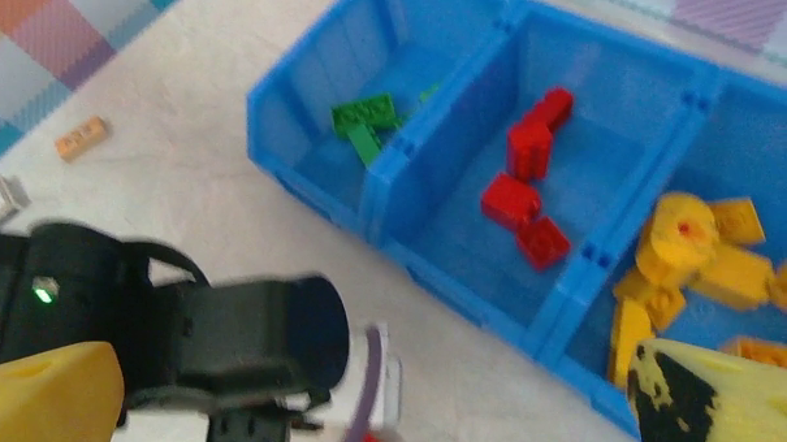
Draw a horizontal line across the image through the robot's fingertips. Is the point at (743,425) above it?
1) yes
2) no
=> 2
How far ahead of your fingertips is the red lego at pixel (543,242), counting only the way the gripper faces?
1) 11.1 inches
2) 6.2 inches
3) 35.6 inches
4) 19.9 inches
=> 1
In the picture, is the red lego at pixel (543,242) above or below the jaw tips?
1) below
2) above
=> 2
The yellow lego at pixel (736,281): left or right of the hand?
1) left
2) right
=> 2
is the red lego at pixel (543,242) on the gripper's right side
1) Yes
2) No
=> 1
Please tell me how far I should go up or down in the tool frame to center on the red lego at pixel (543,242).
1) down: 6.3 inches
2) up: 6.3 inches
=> 1
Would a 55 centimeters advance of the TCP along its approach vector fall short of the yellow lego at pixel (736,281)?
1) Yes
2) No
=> 2
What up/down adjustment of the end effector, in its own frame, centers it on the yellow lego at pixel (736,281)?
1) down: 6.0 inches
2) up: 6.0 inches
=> 1
